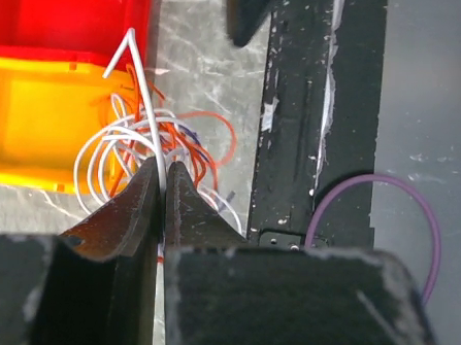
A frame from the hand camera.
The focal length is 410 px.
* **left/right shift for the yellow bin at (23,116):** 18.0 centimeters to the left
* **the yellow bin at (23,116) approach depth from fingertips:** 21.4 centimeters
